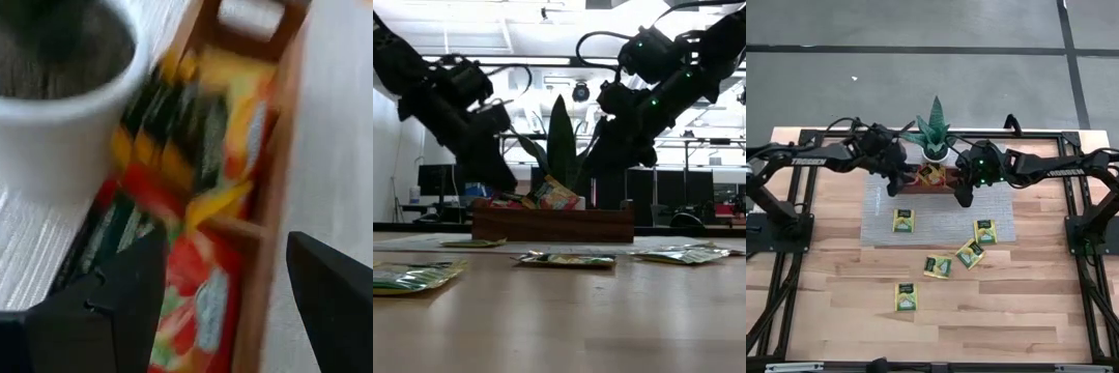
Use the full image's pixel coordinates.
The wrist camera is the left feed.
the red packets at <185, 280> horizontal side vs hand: left
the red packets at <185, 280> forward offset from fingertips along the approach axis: 1.3 centimeters
